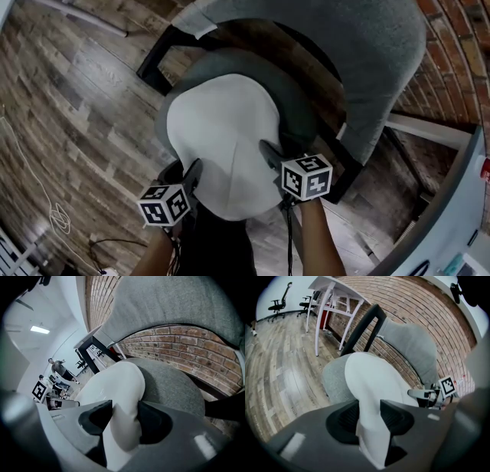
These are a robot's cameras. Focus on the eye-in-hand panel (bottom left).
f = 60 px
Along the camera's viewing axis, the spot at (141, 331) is 455 mm out.
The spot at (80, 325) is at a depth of 2355 mm.
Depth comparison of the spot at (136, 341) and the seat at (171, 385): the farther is the spot at (136, 341).
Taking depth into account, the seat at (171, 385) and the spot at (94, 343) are 366 mm apart.
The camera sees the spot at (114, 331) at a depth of 255 mm.
